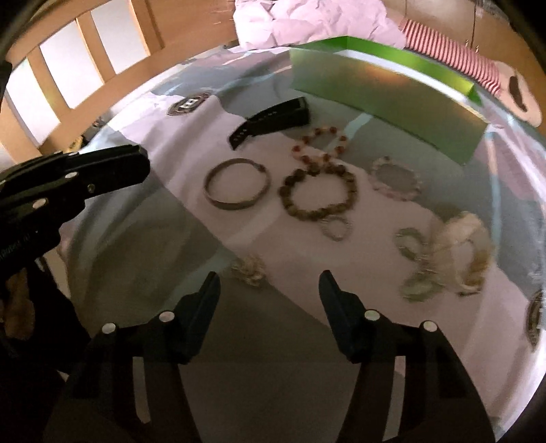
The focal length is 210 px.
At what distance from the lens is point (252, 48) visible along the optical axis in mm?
451

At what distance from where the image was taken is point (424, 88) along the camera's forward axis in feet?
0.47

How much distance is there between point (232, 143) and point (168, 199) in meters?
0.09

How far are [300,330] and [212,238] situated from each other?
9.6 cm

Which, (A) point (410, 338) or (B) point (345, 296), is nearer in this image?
(A) point (410, 338)

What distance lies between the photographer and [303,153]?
7.85 inches

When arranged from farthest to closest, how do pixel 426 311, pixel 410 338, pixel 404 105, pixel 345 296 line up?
pixel 404 105, pixel 426 311, pixel 345 296, pixel 410 338

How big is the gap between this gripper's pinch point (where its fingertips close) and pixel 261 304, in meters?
0.02

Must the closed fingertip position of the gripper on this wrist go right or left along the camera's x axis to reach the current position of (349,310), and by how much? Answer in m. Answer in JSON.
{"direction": "right", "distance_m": 0.033}

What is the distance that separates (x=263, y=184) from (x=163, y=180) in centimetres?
11.1

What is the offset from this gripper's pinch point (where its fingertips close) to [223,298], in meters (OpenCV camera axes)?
(-0.033, 0.017, 0.008)

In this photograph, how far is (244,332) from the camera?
0.12 meters

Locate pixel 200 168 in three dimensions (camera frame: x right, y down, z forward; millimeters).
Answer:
(-72, -56, 206)

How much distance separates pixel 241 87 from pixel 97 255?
31.8 cm

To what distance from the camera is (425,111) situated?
0.538 feet

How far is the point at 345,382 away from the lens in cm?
9.7

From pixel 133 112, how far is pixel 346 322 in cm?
50.6

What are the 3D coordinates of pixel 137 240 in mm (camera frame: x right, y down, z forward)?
(-126, 17, 170)

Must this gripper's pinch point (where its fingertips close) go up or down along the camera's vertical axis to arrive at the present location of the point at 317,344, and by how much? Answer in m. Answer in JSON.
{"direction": "down", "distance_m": 0.041}

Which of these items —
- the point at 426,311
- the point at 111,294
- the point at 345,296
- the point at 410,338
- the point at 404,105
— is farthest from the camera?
the point at 404,105

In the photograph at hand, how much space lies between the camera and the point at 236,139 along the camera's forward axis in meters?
0.21

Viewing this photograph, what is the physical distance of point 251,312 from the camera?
131 millimetres

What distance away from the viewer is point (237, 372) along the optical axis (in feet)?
0.36

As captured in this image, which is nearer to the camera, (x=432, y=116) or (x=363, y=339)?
(x=363, y=339)

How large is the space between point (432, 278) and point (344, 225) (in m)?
0.09

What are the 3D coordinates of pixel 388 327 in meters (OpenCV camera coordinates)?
(0.047, 0.042, 0.066)

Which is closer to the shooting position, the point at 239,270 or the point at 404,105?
the point at 239,270
